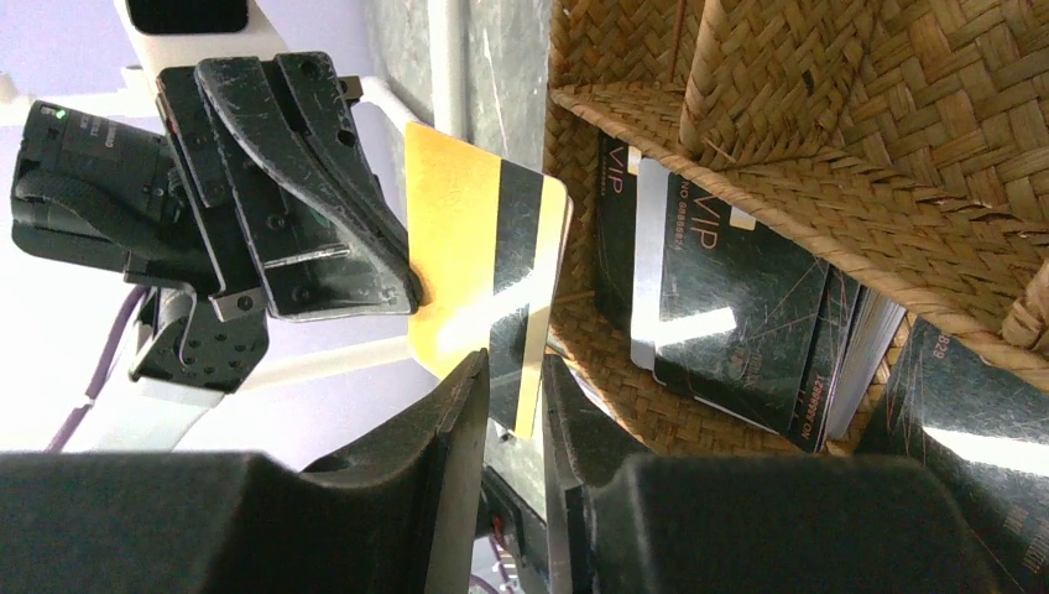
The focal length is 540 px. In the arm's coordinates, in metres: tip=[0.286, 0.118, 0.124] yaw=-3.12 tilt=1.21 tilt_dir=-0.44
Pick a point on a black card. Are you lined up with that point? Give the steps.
Black card: pixel (745, 284)
Spot straight below the gripper: (749, 308)
Offset right in the picture ≈ -0.003 m
Offset up in the picture ≈ 0.008 m
Picture right, in the arm's axes = (cos(yaw), sin(yaw)) = (cos(-3.12), sin(-3.12)) = (-1.000, -0.022)
Picture up, in the arm's axes = (-sin(yaw), cos(yaw)) = (0.022, -1.000)
Move = offset right × picture right + offset up × picture up = -0.003 × (-1.000, -0.022) + 0.008 × (0.022, -1.000) = (0.003, -0.008) m
New position = tip + move = (0.286, 0.118) + (0.003, -0.008) = (0.289, 0.110) m
Length of the move = √(0.003² + (-0.008)²) = 0.009 m
Lined up (within 0.02 m)? 0.009 < 0.02, so yes
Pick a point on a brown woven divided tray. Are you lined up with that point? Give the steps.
Brown woven divided tray: pixel (850, 111)
Spot straight below the gripper: (749, 308)
Offset right in the picture ≈ 0.002 m
Offset up in the picture ≈ 0.062 m
Picture right, in the arm's axes = (cos(yaw), sin(yaw)) = (cos(-3.12), sin(-3.12)) = (-1.000, -0.022)
Picture up, in the arm's axes = (-sin(yaw), cos(yaw)) = (0.022, -1.000)
Move = offset right × picture right + offset up × picture up = 0.002 × (-1.000, -0.022) + 0.062 × (0.022, -1.000) = (-0.001, -0.062) m
New position = tip + move = (0.286, 0.118) + (-0.001, -0.062) = (0.285, 0.056) m
Length of the move = √((-0.001)² + (-0.062)²) = 0.062 m
Lined up (within 0.02 m)? 0.062 ≥ 0.02, so no
